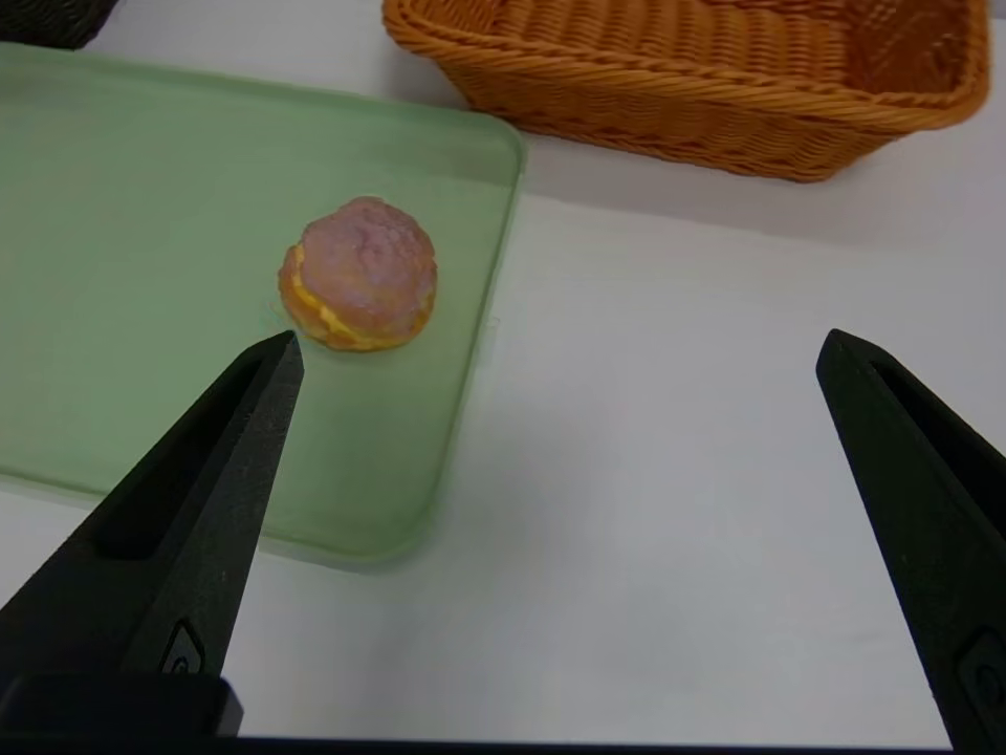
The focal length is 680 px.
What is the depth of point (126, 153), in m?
0.414
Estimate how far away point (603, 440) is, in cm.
33.8
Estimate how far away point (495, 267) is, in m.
0.372
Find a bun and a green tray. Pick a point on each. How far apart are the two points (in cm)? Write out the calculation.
Bun: pixel (358, 272), depth ~ 31.9 cm
Green tray: pixel (31, 263), depth ~ 38.3 cm
Gap in the image plane ~ 20.0 cm
Depth gap = 38.3 - 31.9 = 6.4 cm
Total distance = sqrt(gap in the image plane**2 + depth gap**2) = sqrt(20.0**2 + 6.4**2) = 21.0 cm
